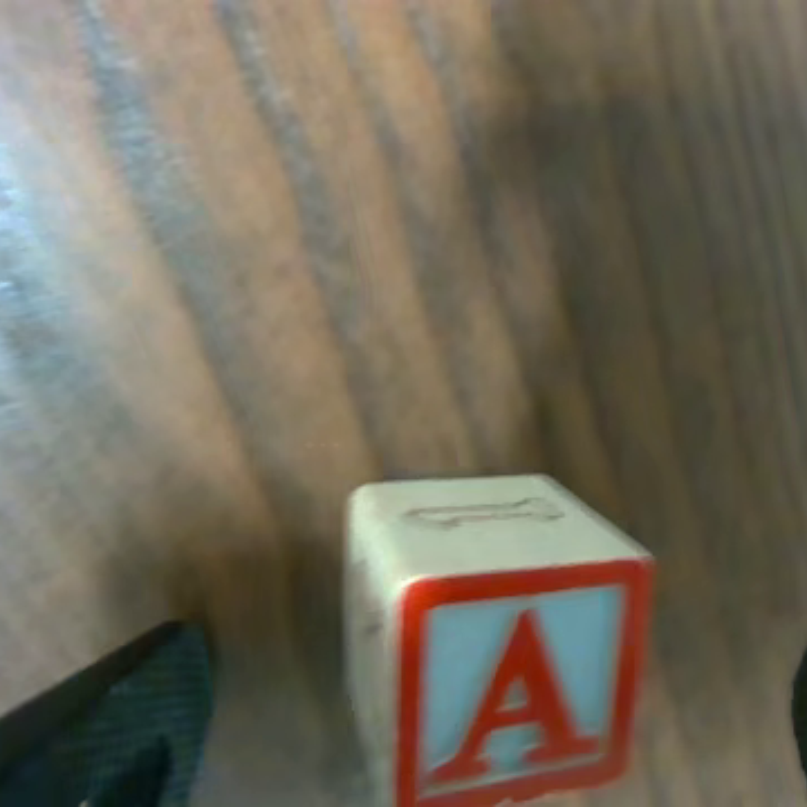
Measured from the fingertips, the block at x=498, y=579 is 1.0in away.
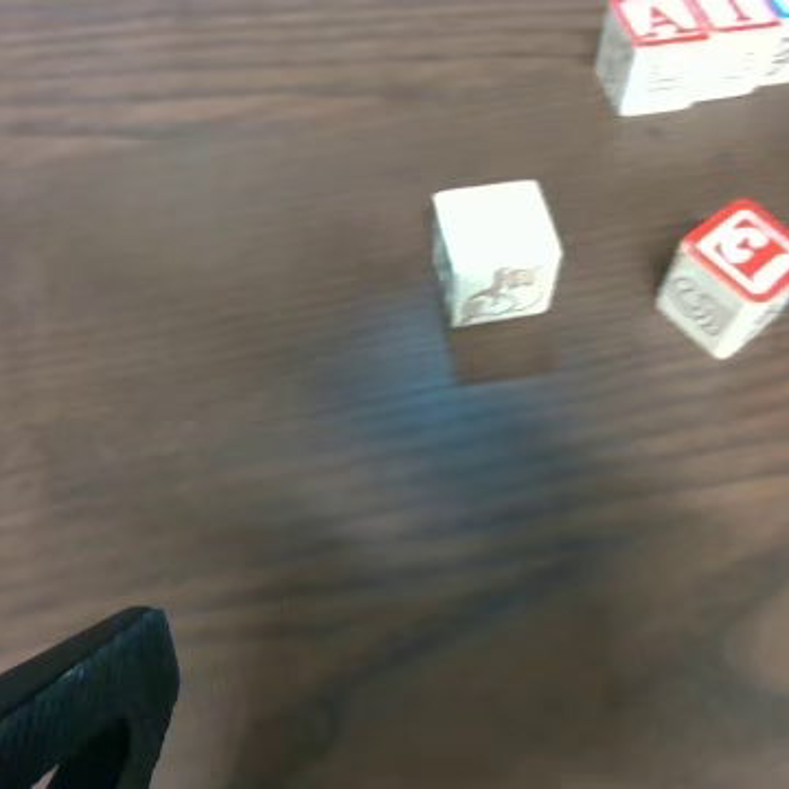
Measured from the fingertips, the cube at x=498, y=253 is 4.9in away.
